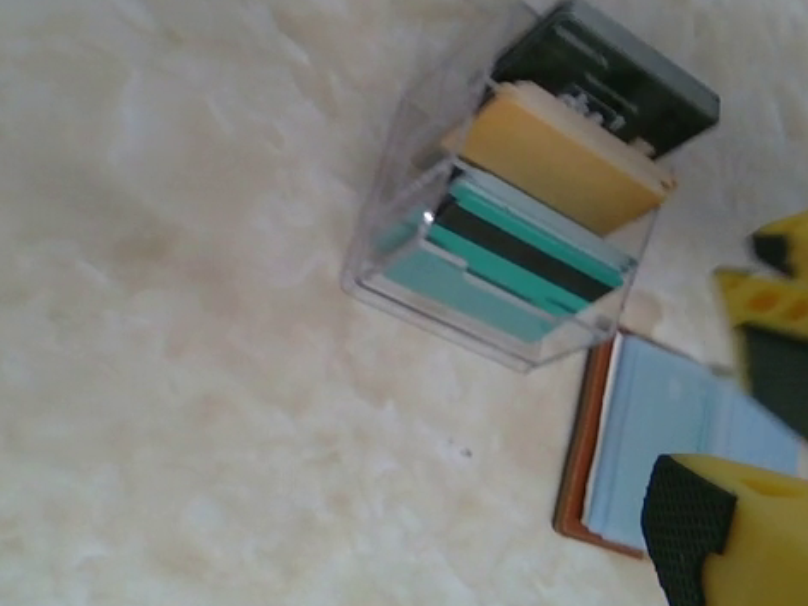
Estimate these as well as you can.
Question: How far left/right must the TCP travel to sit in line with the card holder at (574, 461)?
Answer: Right 121 millimeters

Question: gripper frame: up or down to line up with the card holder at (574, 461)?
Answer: Down

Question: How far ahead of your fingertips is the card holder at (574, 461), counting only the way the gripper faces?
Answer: 167 millimeters

